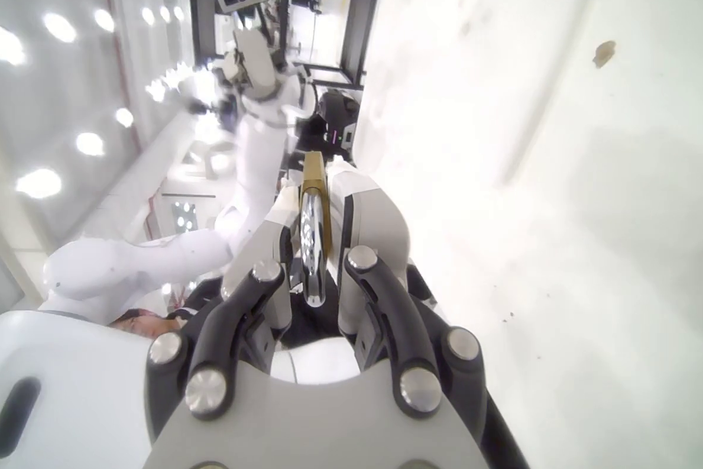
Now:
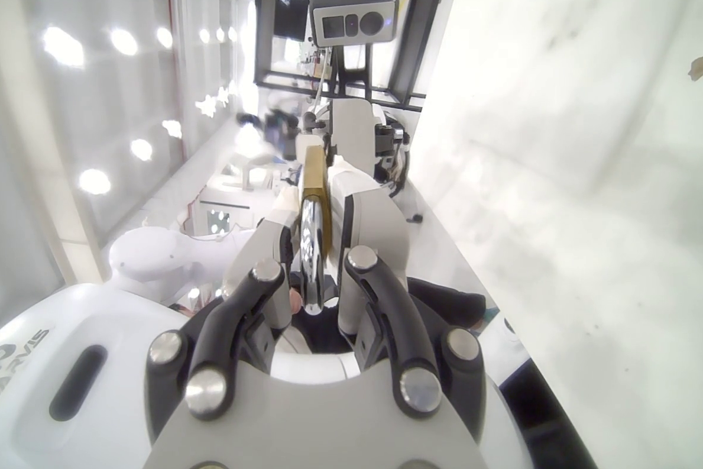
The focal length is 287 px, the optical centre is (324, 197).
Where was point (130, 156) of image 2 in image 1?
[78, 152]
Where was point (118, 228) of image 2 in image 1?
[75, 231]
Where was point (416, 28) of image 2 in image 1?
[362, 2]
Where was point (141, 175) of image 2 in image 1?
[94, 172]
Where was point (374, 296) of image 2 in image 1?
on the gripper
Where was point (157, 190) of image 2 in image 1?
[113, 187]
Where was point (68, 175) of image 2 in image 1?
[12, 179]
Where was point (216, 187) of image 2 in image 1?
[177, 177]
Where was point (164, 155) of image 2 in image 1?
[116, 148]
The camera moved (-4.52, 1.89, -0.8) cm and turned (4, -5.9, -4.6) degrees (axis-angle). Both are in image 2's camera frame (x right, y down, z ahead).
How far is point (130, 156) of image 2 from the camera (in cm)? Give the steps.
In image 1: (78, 152)
Lens distortion: too large to triangulate
Depth by eye: about 438.2 cm
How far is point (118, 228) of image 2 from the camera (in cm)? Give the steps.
In image 1: (75, 231)
Lens distortion: too large to triangulate
Depth by eye: about 423.3 cm
